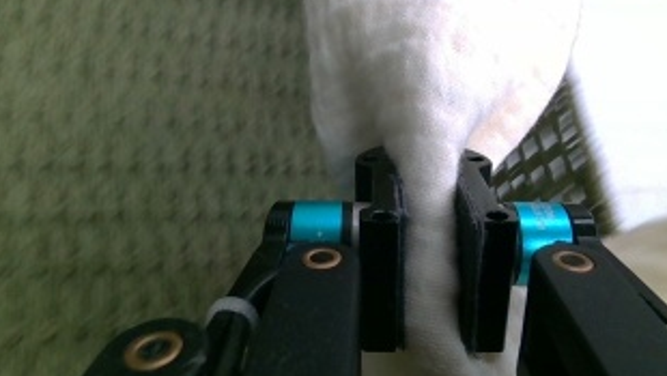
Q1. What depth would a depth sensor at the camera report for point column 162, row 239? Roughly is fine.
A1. 21 cm

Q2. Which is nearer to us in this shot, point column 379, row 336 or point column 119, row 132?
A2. point column 379, row 336

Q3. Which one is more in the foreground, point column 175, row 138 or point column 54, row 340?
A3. point column 54, row 340

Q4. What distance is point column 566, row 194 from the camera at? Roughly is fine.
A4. 18 cm

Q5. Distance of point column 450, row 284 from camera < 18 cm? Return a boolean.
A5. true

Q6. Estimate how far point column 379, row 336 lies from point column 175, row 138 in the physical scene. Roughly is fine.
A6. 17 cm

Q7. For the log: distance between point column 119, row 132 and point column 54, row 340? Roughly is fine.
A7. 9 cm

